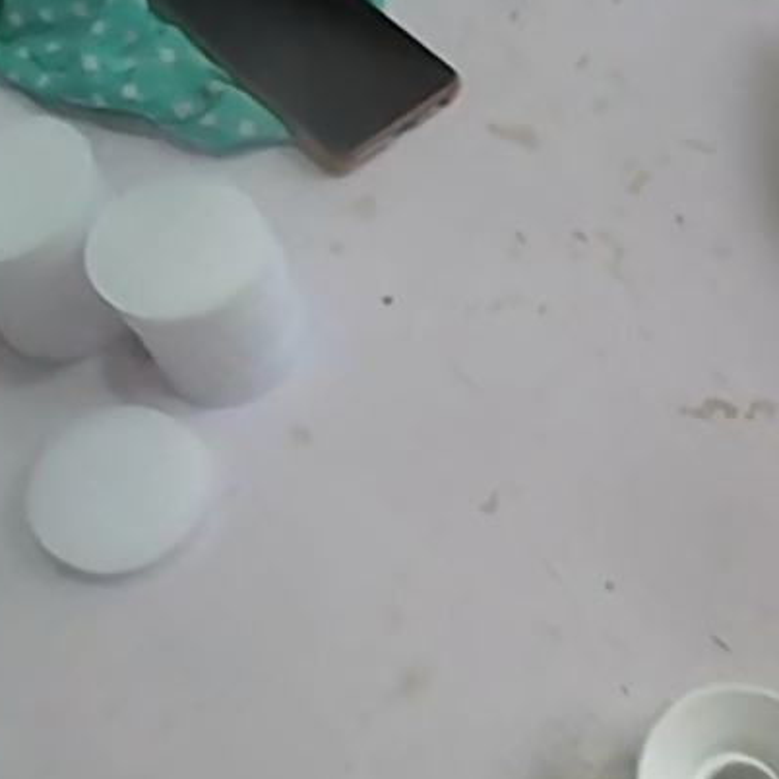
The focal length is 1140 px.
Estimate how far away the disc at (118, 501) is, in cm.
40.8
